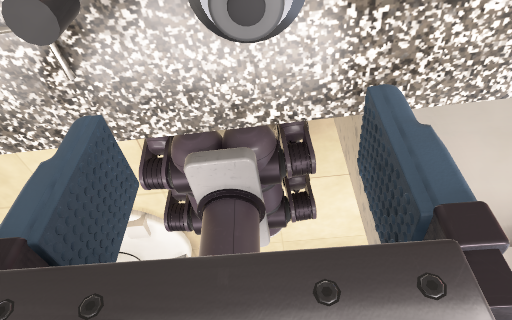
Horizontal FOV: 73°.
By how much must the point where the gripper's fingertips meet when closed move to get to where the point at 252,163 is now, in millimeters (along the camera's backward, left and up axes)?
(-734, 2, -16)

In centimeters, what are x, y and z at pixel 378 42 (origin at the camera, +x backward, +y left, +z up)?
(-31.8, -11.3, 10.8)

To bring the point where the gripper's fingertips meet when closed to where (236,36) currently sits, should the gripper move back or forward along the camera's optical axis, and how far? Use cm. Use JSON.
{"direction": "forward", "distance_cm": 13.4}

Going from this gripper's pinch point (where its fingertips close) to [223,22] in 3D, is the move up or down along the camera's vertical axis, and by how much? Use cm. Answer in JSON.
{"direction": "up", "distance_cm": 9.5}

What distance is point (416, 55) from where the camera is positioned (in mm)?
328

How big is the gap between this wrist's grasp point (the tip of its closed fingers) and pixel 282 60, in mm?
219

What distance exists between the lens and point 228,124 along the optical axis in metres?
0.384

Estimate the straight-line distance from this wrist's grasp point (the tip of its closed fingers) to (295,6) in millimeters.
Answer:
205

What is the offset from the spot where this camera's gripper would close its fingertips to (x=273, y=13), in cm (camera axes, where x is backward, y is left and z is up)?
(-12.2, -1.9, 10.0)

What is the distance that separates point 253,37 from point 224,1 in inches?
1.34

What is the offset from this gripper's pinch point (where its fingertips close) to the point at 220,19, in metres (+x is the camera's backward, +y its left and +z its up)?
(-0.124, 0.020, 0.097)

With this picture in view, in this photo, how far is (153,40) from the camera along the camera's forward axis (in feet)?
1.027

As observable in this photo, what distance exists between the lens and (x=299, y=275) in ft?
0.207

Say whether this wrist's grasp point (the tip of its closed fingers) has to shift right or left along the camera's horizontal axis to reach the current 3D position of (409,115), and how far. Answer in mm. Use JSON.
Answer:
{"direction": "right", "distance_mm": 51}

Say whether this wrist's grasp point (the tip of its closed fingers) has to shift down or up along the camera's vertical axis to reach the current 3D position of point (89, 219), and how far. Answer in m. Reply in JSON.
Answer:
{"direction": "down", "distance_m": 0.026}

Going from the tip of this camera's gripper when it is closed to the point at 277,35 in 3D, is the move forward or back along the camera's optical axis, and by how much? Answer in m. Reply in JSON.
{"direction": "forward", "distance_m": 0.181}

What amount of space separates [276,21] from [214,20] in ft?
0.151

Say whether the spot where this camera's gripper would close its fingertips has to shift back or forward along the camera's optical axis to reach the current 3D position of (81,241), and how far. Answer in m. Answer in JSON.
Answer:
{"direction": "back", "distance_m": 0.029}

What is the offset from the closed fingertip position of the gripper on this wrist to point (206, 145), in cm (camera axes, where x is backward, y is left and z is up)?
(-78.2, 12.4, 3.1)
